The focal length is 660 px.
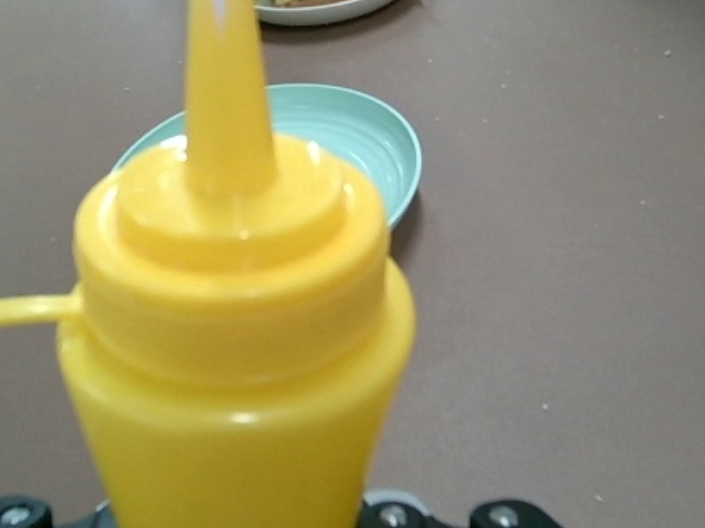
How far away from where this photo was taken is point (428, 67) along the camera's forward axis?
514 millimetres

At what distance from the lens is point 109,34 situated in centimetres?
62.7

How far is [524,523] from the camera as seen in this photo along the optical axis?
0.104 metres

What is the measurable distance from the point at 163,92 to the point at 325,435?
50.9 centimetres

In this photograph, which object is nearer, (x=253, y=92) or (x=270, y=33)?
(x=253, y=92)

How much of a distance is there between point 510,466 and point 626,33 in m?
0.385

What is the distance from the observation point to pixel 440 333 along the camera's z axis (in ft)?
1.092

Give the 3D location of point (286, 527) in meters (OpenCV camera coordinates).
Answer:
(-0.008, 0.033, 0.084)

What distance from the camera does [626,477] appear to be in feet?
0.894

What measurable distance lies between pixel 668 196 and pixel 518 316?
0.127m

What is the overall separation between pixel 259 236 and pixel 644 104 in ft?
1.452

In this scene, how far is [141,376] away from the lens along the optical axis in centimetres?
7.4

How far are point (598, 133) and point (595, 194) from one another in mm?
62

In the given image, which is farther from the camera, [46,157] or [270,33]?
[270,33]

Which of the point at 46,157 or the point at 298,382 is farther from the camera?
the point at 46,157

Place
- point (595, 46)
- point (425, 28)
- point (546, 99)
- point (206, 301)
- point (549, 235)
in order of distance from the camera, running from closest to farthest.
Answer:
point (206, 301) → point (549, 235) → point (546, 99) → point (595, 46) → point (425, 28)

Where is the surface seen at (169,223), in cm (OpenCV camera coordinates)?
(-2.0, -0.4, 7.0)

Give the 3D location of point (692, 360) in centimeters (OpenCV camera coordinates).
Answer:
(15.3, 4.3, 30.7)

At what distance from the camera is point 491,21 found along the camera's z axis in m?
0.553

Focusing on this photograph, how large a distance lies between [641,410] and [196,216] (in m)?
0.271

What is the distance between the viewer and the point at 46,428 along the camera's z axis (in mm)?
318

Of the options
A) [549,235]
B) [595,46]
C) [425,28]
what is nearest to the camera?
[549,235]

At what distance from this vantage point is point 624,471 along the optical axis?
0.275m
